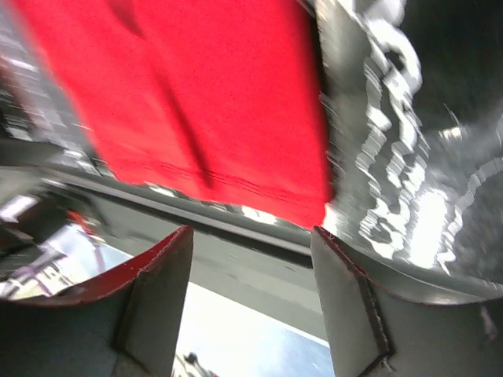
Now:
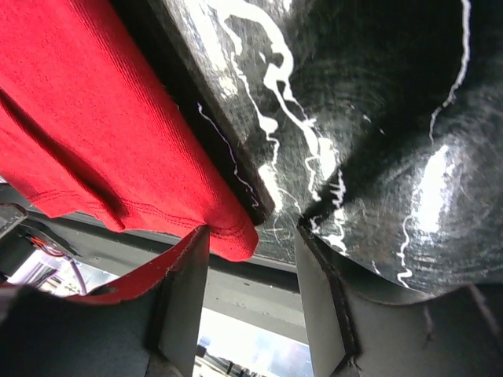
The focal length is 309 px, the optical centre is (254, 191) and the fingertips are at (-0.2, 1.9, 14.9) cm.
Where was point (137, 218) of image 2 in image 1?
[220, 191]
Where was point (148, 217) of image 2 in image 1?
[233, 189]
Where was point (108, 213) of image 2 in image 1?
[199, 183]
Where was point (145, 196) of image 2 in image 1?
[239, 169]
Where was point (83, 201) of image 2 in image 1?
[171, 171]
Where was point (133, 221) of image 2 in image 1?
[214, 194]
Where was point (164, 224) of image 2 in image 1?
[247, 195]
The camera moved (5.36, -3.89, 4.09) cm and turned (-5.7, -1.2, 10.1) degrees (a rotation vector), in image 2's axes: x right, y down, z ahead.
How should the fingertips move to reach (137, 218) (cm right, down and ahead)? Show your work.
In image 1: (220, 191)
Lens distortion: small
Corrected for the turn = (220, 191) rotated by (5.7, 1.2, -10.1) degrees = (224, 166)
Parallax in x = 224 - 137 = 87 px
Pixels from centre = 224 - 254 = -30 px
Depth = (focal length * move right - pixels from centre * move ahead) / parallax = (309 * 5.36 - (-30) * 4.09) / 87 = (1656.24 - (-122.7)) / 87 = 1778.94 / 87 = 20.4 cm
Right of the camera = (x - centre x) * depth / focal length = (137 - 254) * 20.4 / 309 = -7.7 cm
Down from the camera = (y - centre y) * depth / focal length = (218 - 191) * 20.4 / 309 = 1.8 cm
Offset = (right, down, depth) - fingertips = (-7.7, 1.8, 20.4) - (-0.2, 1.9, 14.9) = (-7.5, -0.1, 5.5) cm
If I closed now, would that point be between the fingertips? no
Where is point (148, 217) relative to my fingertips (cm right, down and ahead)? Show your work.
In image 1: (233, 189)
Lens distortion: small
Corrected for the turn = (233, 189) rotated by (5.7, 1.2, -10.1) degrees = (237, 161)
Parallax in x = 237 - 148 = 89 px
Pixels from centre = 237 - 254 = -17 px
Depth = (focal length * move right - pixels from centre * move ahead) / parallax = (309 * 5.36 - (-17) * 4.09) / 89 = (1656.24 - (-69.53)) / 89 = 1725.77 / 89 = 19.4 cm
Right of the camera = (x - centre x) * depth / focal length = (148 - 254) * 19.4 / 309 = -6.7 cm
Down from the camera = (y - centre y) * depth / focal length = (217 - 191) * 19.4 / 309 = 1.6 cm
Offset = (right, down, depth) - fingertips = (-6.7, 1.6, 19.4) - (-0.2, 1.9, 14.9) = (-6.5, -0.3, 4.5) cm
If I closed now, would that point be between the fingertips? no
